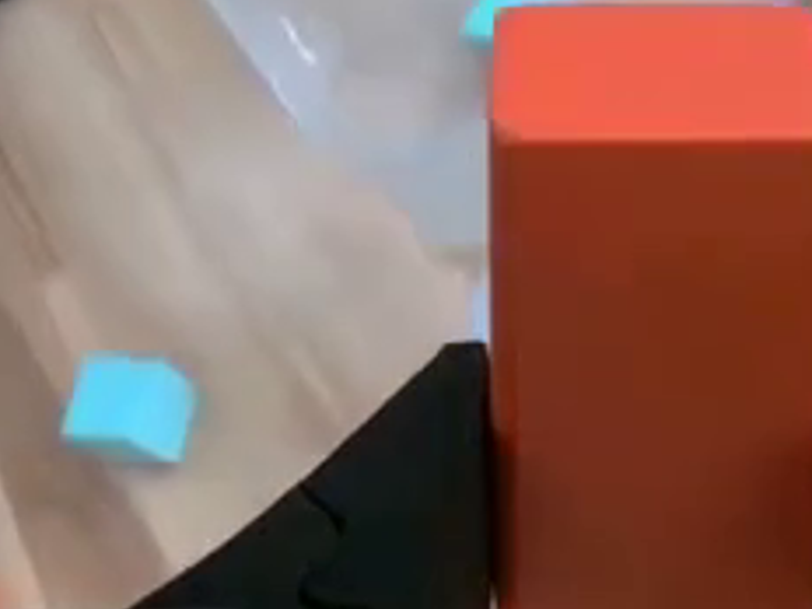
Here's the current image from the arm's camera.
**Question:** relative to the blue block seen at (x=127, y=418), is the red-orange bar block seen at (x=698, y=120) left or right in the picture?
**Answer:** right

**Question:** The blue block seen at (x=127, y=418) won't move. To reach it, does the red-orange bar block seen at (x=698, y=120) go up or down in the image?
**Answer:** down

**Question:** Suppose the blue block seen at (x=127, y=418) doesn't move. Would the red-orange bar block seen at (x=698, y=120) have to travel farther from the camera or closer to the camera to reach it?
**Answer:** farther

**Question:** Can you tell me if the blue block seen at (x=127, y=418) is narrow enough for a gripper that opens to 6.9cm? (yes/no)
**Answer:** yes

